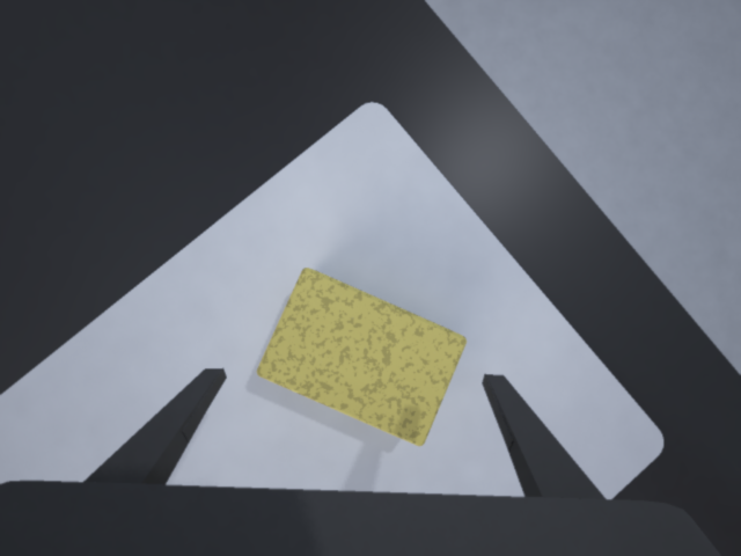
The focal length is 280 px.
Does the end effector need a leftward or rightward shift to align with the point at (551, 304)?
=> To center on the point at (551, 304), the arm must translate right.
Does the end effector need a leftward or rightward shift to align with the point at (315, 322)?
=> To center on the point at (315, 322), the arm must translate left.
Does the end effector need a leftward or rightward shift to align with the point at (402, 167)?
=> To center on the point at (402, 167), the arm must translate right.
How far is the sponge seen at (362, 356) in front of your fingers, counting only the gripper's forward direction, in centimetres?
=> The forward distance from the fingertips along the approach axis to the sponge seen at (362, 356) is 3.6 centimetres.
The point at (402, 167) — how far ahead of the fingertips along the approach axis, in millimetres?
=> The along-axis distance from the fingertips to the point at (402, 167) works out to 130 millimetres.
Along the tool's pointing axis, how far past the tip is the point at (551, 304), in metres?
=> Along where the gripper points, the separation between its tips and the point at (551, 304) is 0.084 metres.
